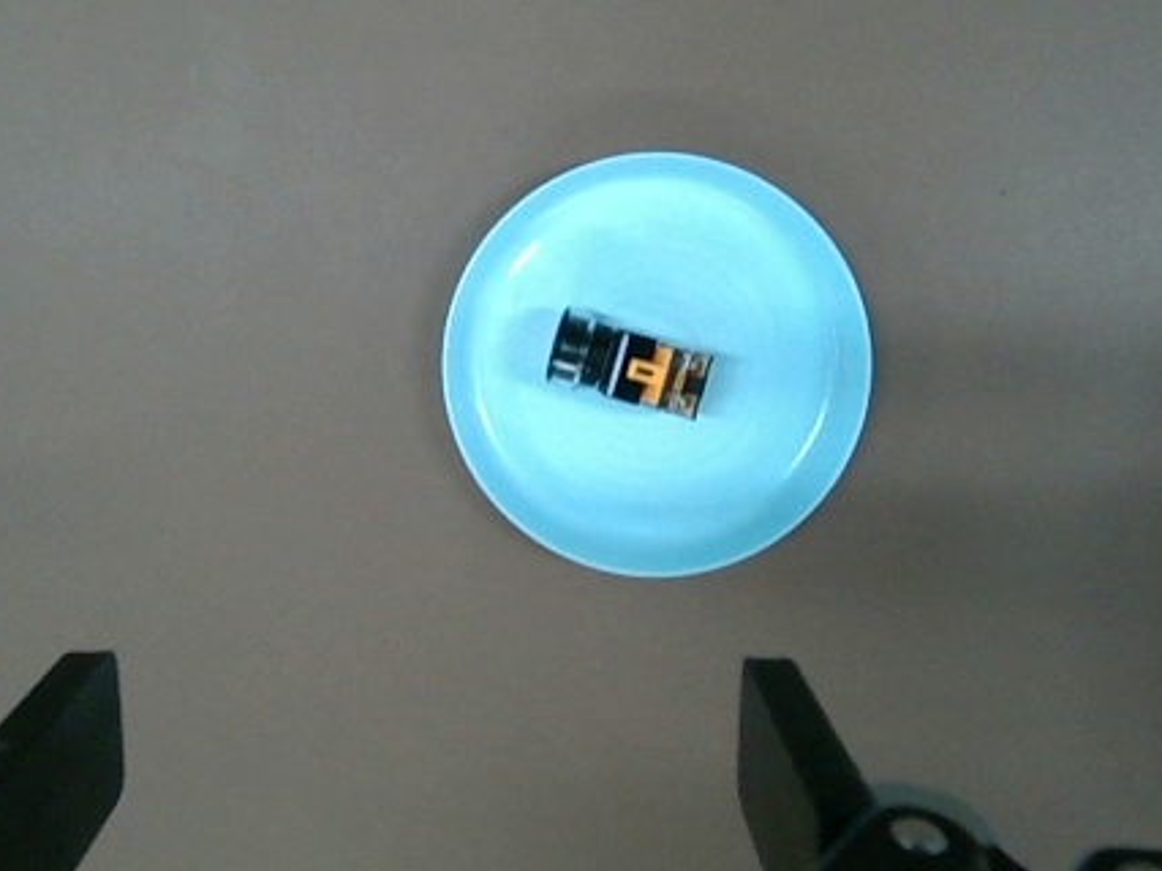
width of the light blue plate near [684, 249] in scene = 7.3 inches.
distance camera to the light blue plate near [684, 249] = 18.5 inches.
